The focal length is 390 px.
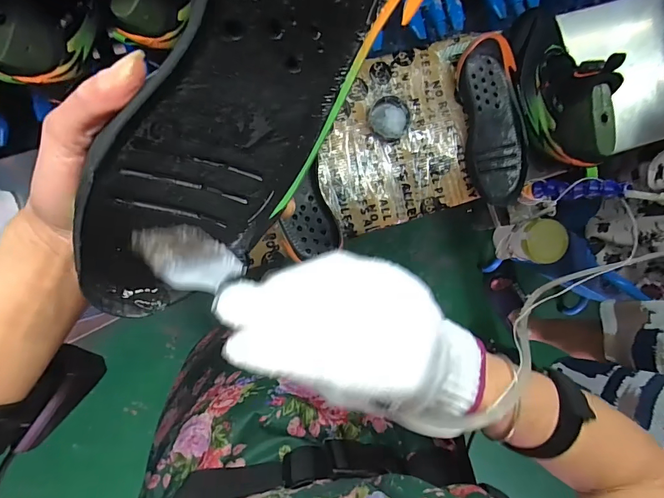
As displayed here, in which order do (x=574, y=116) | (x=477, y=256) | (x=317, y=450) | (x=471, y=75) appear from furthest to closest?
(x=477, y=256) → (x=471, y=75) → (x=574, y=116) → (x=317, y=450)

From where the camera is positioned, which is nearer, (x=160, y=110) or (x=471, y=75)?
(x=160, y=110)

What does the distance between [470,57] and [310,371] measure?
0.55 m

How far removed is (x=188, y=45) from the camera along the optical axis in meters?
0.16

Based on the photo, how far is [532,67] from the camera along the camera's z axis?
21.65 inches

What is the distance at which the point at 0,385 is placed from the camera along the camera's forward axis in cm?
22.7

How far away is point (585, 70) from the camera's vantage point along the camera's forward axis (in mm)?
487

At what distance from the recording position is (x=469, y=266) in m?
1.36

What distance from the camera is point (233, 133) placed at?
0.700ft

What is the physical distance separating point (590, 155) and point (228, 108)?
0.50 metres

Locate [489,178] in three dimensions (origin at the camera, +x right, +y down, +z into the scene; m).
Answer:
(0.237, -0.106, 0.575)

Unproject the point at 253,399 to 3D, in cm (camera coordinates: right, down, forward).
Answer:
(-6.4, 12.5, 33.1)

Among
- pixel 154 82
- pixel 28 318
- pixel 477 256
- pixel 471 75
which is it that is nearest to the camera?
pixel 154 82

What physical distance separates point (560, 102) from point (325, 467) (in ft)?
1.76

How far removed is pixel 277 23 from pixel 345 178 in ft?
1.32

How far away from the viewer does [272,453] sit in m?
0.31

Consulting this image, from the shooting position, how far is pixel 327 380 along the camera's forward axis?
0.617 ft

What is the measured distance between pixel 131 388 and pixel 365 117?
1.25 m

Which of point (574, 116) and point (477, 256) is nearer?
point (574, 116)

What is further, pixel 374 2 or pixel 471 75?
pixel 471 75

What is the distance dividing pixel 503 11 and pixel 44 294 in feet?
2.37

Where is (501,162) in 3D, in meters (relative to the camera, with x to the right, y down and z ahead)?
(0.258, -0.132, 0.581)

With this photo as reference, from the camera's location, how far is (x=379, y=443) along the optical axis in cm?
32.5
